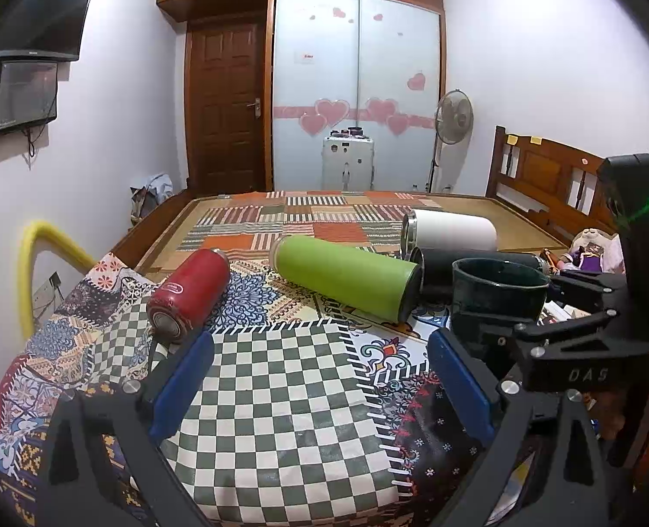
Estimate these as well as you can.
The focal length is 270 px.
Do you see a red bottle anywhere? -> yep
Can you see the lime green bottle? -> yep
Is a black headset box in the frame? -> nope
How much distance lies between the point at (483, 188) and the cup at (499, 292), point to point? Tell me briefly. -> They're about 76.0 in apart.
